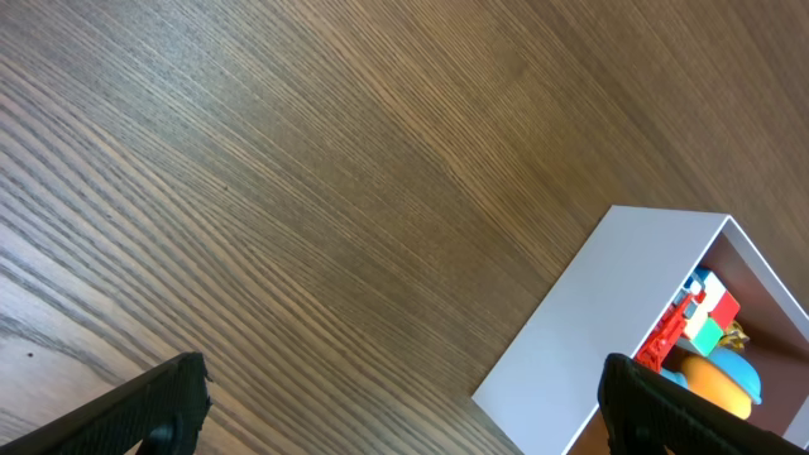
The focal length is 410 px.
<question>how much left or right till im lined up with the blue cap
(in m) Tell me briefly.</question>
<answer>Just about 0.244 metres to the right.</answer>
<question>Approach-axis distance from fingertips to the blue cap, please. (in m) Tell me briefly.</question>
<answer>That'd be 0.165 metres.</answer>
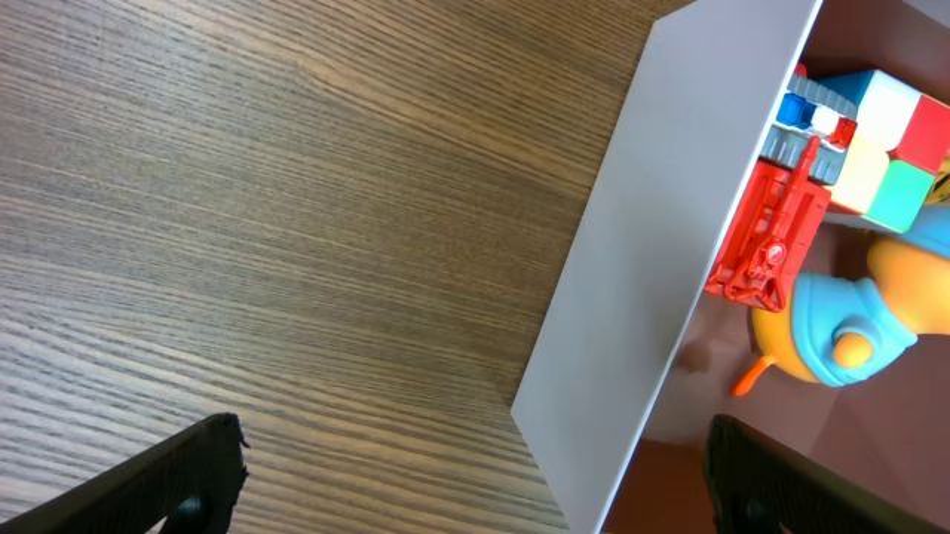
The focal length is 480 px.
<question>how much left or right till im lined up with the blue cap at pixel (x=928, y=235)
(in m) Tell me briefly.</question>
<answer>Just about 0.182 metres to the right.</answer>
<question>Approach-axis distance from fingertips to the blue cap at pixel (x=928, y=235), please. (in m) Tell me briefly.</question>
<answer>That'd be 0.108 metres.</answer>
